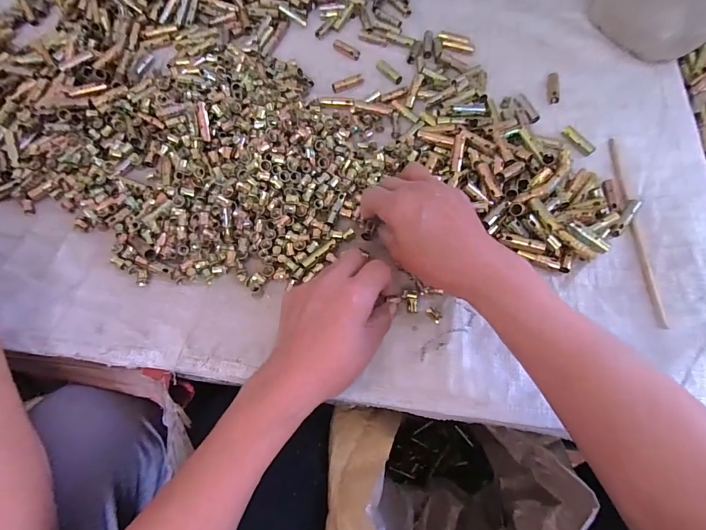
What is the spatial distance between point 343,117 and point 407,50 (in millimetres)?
147

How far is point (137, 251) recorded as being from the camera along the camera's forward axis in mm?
366

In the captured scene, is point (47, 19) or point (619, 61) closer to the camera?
point (619, 61)

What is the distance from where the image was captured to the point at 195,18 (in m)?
0.53

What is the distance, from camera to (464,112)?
41.5 cm

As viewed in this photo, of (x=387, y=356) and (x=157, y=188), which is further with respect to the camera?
(x=157, y=188)

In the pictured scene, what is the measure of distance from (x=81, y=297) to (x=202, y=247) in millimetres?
122

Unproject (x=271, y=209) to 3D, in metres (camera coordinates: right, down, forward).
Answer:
(-0.082, -0.056, 0.377)

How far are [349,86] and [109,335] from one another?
386 millimetres

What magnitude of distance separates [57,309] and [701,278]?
593 millimetres

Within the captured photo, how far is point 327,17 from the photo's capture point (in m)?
0.53

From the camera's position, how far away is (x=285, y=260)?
365mm

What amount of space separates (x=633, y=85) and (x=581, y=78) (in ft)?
0.19

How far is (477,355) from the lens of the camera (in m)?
0.33

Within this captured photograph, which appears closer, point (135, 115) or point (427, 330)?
point (427, 330)

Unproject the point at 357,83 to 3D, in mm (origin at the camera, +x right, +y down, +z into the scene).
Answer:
(5, -230, 474)

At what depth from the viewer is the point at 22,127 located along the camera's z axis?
43.7 centimetres

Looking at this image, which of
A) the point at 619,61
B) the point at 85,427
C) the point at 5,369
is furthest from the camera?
the point at 619,61

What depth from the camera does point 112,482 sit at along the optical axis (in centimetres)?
32.6

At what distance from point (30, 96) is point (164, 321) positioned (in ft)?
1.18

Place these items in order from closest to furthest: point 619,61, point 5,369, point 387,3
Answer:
point 5,369 < point 619,61 < point 387,3

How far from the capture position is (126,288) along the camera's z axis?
357 mm

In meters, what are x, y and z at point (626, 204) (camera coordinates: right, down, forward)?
(0.272, -0.060, 0.372)
